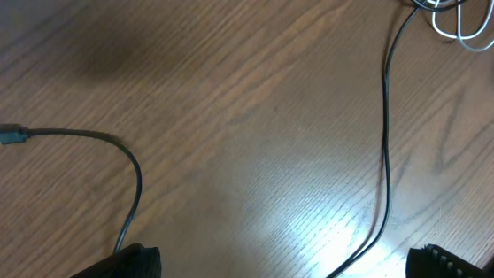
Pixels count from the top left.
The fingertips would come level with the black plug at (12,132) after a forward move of 7.5in.
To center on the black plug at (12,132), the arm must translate left.
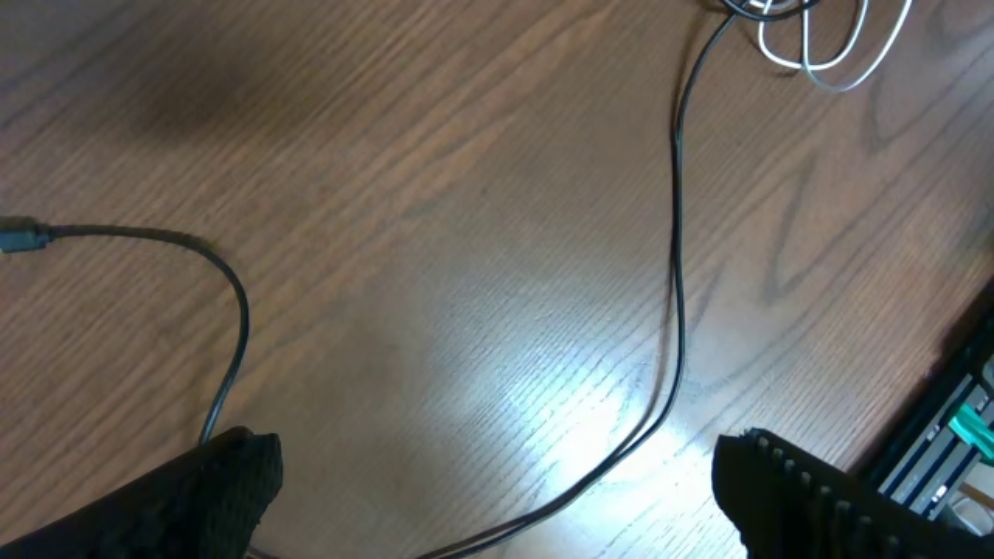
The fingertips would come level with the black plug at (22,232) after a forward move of 7.6in.
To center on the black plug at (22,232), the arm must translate left.
